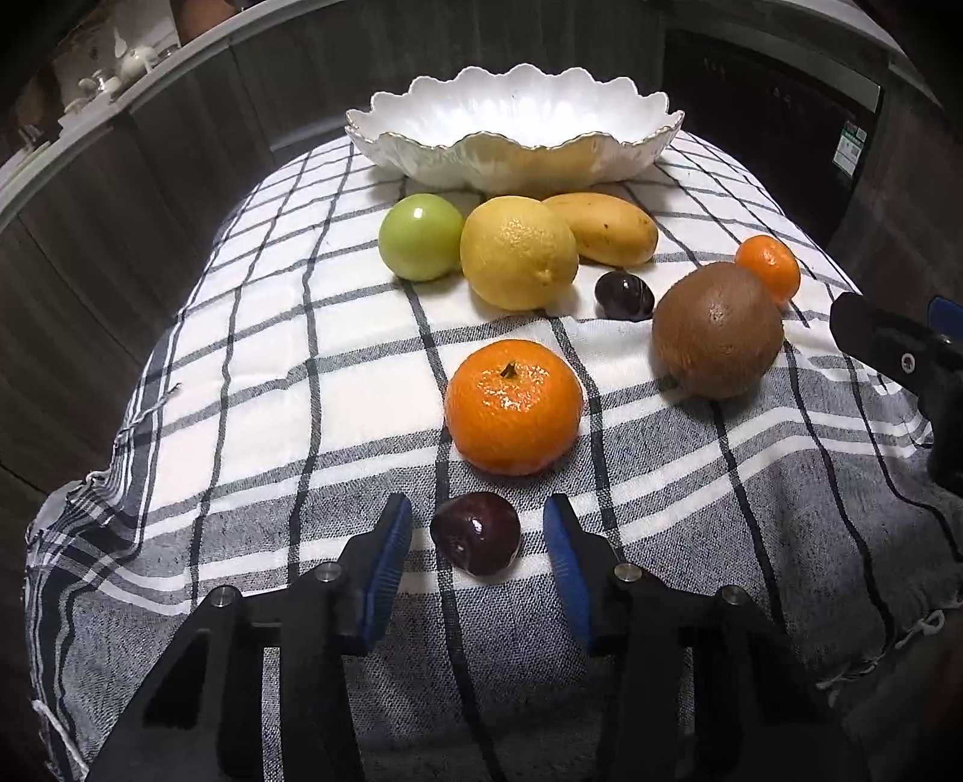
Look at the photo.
Question: What is the direct line distance between the green apple located at (419, 234) and the white scalloped bowl located at (523, 129) (meters)? Roughly is fine. Digits only.
Answer: 0.26

Question: What is the direct line distance between the kiwi located at (717, 324) and the lemon located at (519, 256) (meters)? Roughly is fine. Digits only.
Answer: 0.08

Question: Of the two, the lemon located at (519, 256) and the dark plum located at (476, 530), which is closest to the camera?
Answer: dark plum

Question: I'm about to grab the dark plum located at (476, 530). How wide is it (meters)? Roughly is fine. Digits only.
Answer: 0.03

Question: Range to the white scalloped bowl located at (523, 129) (meters)? Roughly is fine. Digits only.
Answer: 0.31

Question: From the camera's point of view, is the kiwi located at (717, 324) or the green apple located at (419, 234) farther away?
Answer: green apple

